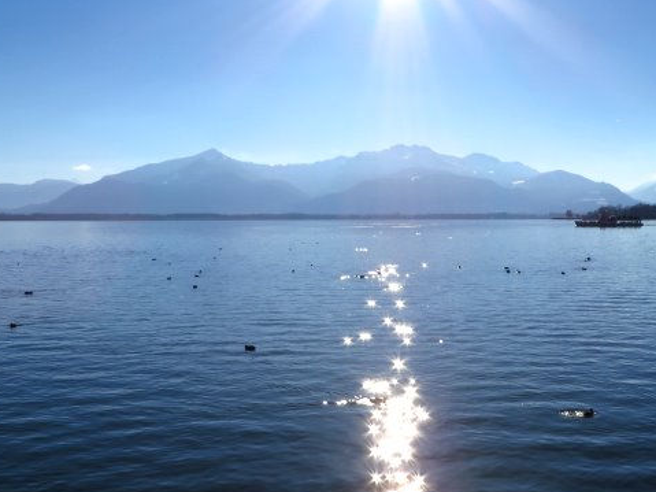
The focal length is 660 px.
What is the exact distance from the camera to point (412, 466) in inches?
781

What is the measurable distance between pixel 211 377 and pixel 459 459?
14651 mm

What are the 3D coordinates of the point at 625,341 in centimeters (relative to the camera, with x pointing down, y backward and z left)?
(567, -3761, -1753)

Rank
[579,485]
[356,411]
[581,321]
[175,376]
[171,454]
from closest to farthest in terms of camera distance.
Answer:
[579,485], [171,454], [356,411], [175,376], [581,321]

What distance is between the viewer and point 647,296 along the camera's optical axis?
189ft

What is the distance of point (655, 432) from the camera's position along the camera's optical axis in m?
21.8

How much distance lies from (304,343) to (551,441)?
66.3 ft

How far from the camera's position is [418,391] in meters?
28.2

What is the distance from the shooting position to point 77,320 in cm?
4948

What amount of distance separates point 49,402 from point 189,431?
7.67m

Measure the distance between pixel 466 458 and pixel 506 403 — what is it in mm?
6125

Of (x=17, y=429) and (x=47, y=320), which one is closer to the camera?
(x=17, y=429)

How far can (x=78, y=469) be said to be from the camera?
2030 centimetres

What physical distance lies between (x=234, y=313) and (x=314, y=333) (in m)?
11.2

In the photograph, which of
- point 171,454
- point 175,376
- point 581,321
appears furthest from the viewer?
point 581,321

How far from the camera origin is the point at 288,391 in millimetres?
28427

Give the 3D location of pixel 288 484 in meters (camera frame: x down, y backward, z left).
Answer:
(6.78, -18.73, 1.11)

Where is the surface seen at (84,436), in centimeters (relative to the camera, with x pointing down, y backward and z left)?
(658, -2329, 835)

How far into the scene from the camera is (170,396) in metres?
28.0

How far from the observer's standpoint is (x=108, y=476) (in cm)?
1975

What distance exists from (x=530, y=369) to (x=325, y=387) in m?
10.2

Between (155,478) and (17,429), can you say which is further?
(17,429)

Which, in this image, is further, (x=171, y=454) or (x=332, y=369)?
(x=332, y=369)
